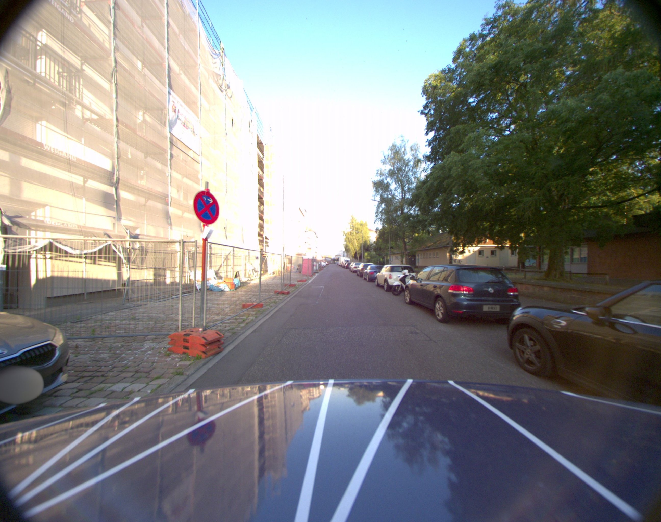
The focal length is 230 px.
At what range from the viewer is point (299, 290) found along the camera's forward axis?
13.9 meters

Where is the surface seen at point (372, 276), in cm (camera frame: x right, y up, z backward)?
(304, -100, -1733)

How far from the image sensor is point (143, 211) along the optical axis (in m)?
10.8

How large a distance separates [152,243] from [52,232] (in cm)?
335

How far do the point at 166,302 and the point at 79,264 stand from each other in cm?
294

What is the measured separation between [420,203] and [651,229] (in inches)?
322

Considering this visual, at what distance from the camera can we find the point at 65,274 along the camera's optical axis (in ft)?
25.2

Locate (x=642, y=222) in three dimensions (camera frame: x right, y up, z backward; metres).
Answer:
(10.99, 1.45, -8.21)

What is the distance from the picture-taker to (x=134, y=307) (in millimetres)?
8013

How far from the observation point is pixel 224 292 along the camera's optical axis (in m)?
11.9

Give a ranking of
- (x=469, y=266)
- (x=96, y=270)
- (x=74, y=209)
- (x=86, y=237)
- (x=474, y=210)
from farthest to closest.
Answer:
(x=469, y=266) → (x=474, y=210) → (x=96, y=270) → (x=74, y=209) → (x=86, y=237)

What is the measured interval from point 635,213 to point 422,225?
13.1 m

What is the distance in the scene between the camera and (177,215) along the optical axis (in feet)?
43.3

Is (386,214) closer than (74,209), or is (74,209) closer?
(74,209)

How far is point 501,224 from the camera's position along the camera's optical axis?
42.1ft

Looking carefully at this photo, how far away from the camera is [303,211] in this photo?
69.0m

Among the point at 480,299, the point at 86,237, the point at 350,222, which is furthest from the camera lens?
the point at 350,222

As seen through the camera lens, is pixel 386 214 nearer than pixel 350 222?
Yes

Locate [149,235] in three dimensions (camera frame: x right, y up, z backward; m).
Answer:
(-8.79, 1.37, -11.20)

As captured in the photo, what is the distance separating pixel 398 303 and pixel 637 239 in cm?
1972

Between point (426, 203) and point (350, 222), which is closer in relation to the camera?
point (426, 203)

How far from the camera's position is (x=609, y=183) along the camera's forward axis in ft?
48.9

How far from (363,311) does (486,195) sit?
711cm
